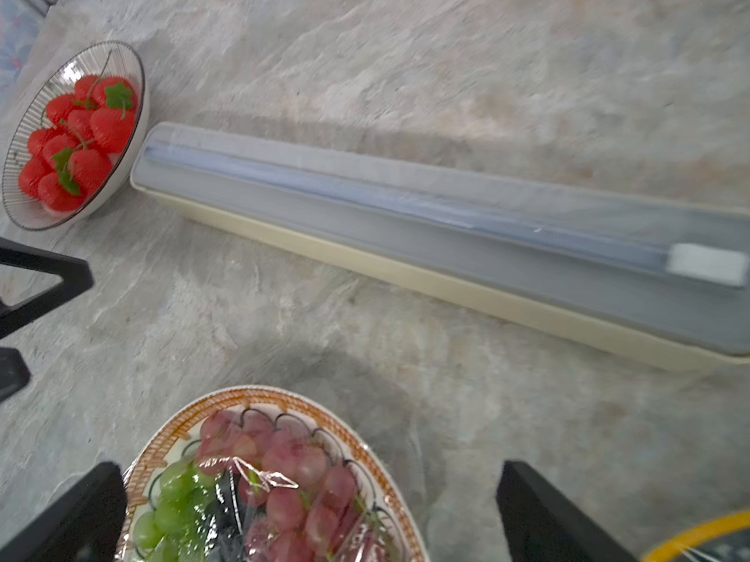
(1) If someone blew on the round grape plate near (259, 403) from the side facing away from the middle of the photo, which way would it drift in the image, right or left?
Solution: right
(2) When the round grape plate near (259, 403) is dragged toward the photo's centre, which side of it trails, right or left?
Solution: left
